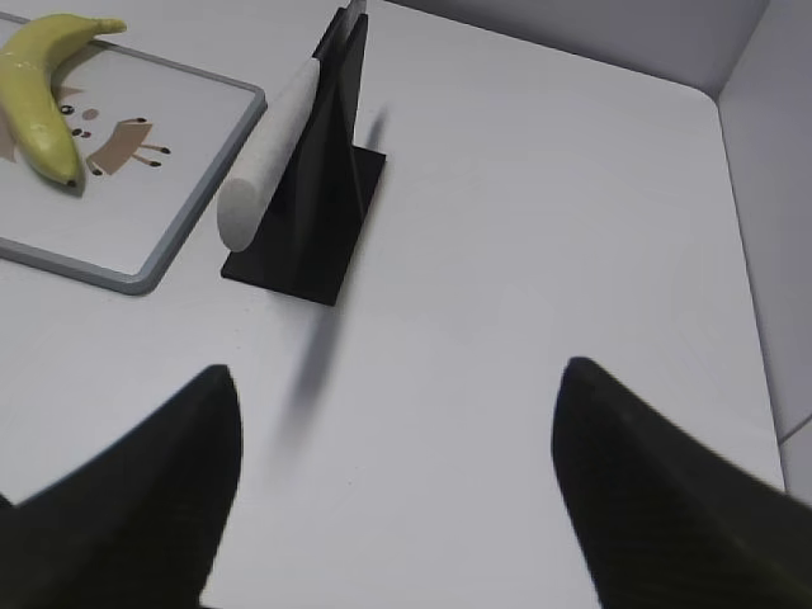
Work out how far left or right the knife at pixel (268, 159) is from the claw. left by 5.7cm
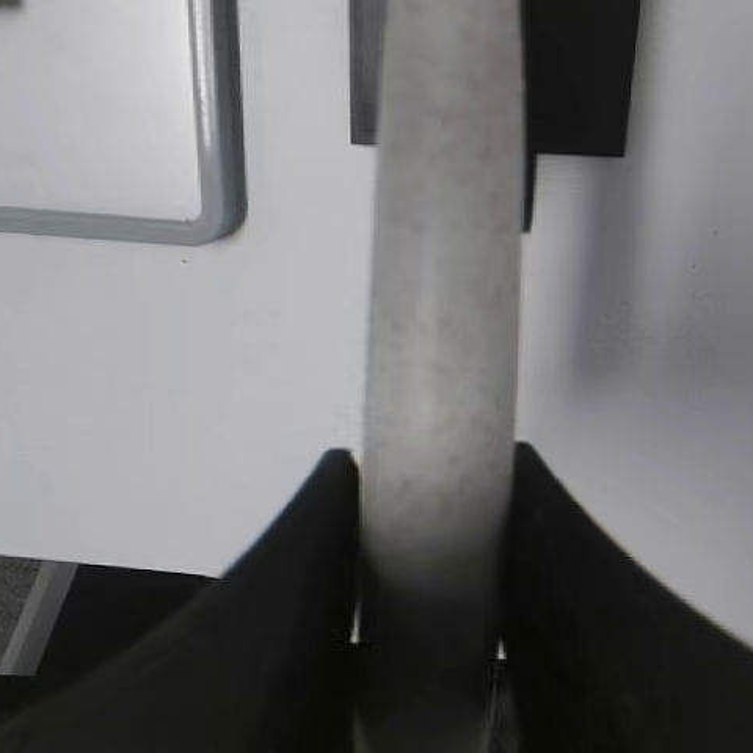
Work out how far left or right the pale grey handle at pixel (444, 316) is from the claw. right by 0.2cm
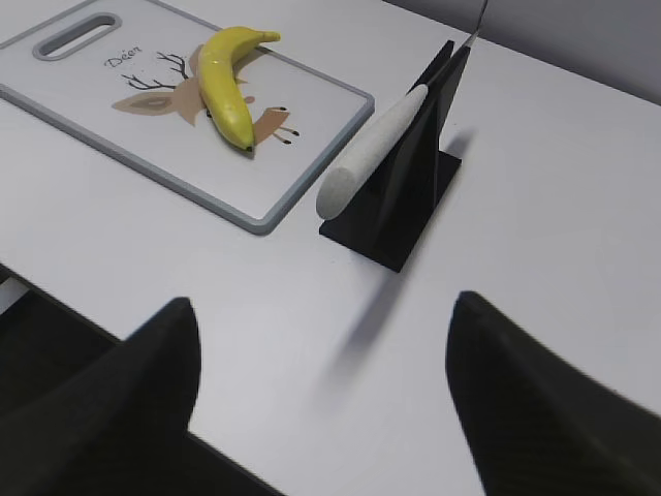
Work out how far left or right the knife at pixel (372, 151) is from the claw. right by 2.9cm
